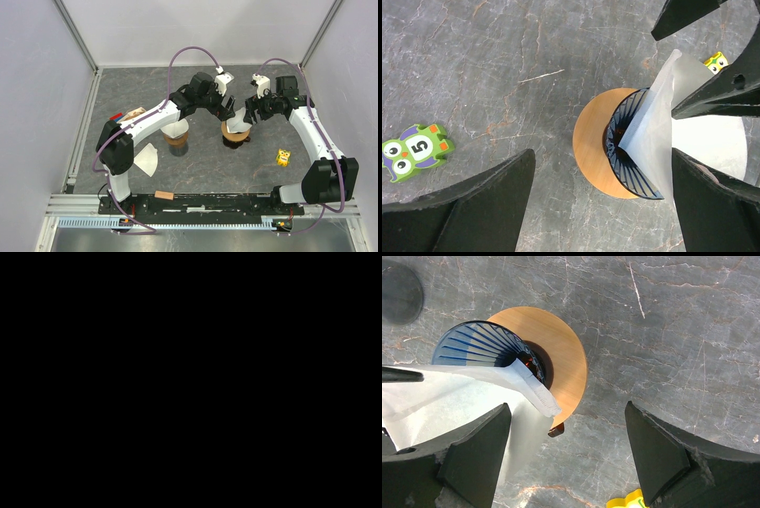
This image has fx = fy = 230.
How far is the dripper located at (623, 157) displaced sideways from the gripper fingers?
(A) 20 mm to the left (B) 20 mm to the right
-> (B)
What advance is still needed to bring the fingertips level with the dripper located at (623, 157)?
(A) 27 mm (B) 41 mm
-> (A)
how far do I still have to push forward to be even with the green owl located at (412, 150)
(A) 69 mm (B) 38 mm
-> (A)
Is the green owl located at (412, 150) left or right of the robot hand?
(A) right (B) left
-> (B)
